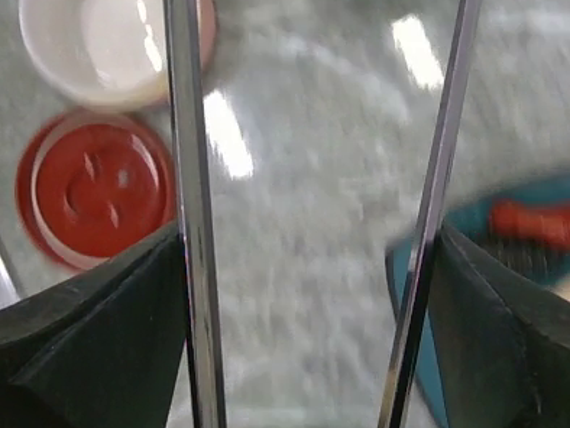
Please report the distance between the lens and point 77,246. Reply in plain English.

It's about 0.419 m away.

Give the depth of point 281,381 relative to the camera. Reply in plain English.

Depth: 0.410 m.

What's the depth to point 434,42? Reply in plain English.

I'd estimate 0.359 m.

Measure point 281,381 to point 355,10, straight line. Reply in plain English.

About 0.260 m, straight-line.

